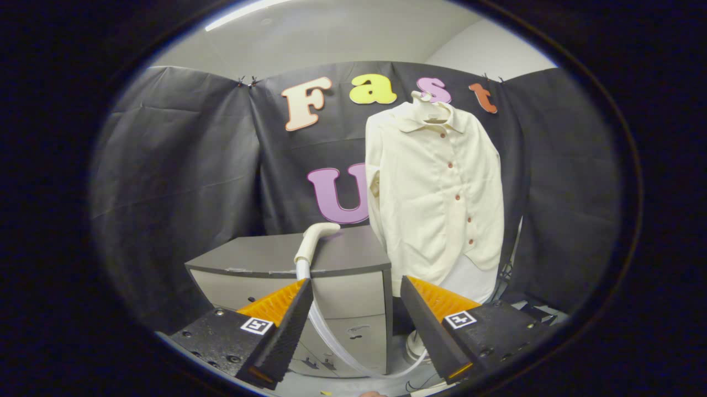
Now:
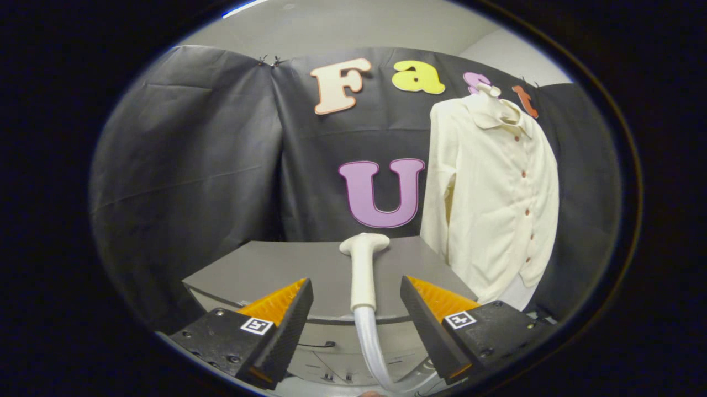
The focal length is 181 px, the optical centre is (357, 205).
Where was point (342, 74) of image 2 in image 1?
[307, 93]
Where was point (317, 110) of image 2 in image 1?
[287, 127]
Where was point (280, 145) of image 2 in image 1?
[259, 159]
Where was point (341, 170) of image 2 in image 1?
[309, 176]
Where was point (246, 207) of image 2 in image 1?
[233, 209]
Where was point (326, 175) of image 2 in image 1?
[298, 181]
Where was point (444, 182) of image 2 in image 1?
[369, 178]
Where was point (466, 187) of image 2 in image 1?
[388, 180]
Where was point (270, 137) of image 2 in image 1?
[251, 151]
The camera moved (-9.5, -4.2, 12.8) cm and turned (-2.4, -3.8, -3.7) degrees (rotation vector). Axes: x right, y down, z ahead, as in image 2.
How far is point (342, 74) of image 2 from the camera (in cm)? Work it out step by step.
Match in image 1: (307, 93)
Lens distortion: too large to triangulate
Depth by eye ≈ 55.8 cm
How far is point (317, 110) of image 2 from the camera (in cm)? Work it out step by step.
Match in image 1: (287, 127)
Lens distortion: too large to triangulate
Depth by eye ≈ 60.6 cm
